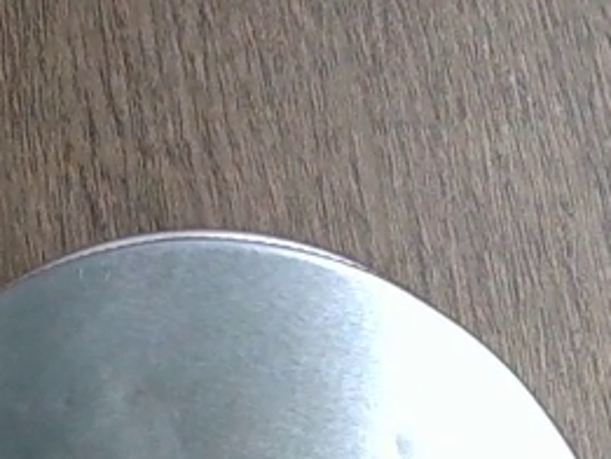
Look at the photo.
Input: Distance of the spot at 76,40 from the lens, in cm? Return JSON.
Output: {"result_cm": 10.5}
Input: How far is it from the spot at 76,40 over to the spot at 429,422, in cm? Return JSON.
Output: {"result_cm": 5.8}
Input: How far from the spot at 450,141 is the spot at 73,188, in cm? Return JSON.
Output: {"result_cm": 4.3}
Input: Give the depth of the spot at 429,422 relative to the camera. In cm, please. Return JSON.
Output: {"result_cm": 8.9}
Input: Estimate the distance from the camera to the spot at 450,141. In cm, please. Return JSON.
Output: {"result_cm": 10.8}
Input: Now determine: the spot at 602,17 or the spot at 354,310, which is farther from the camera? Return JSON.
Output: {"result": "spot at 602,17"}
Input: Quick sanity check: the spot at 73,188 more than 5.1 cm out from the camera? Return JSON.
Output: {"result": true}
